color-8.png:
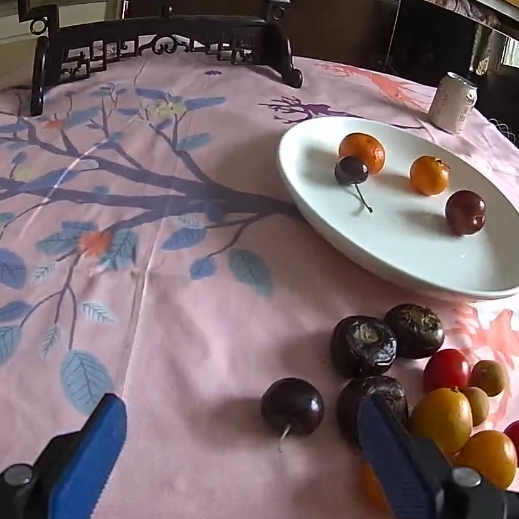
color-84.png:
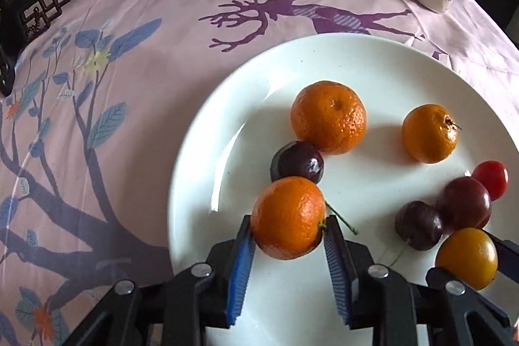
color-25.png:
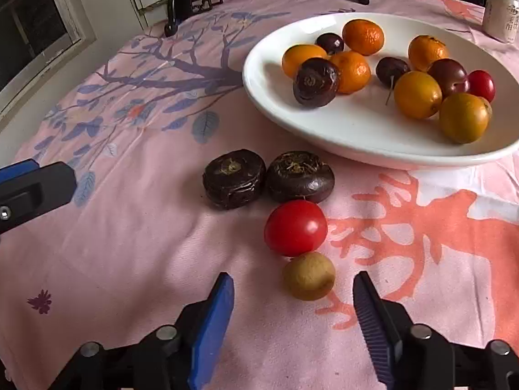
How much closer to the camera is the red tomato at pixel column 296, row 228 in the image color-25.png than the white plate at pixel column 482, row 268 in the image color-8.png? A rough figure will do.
6 inches

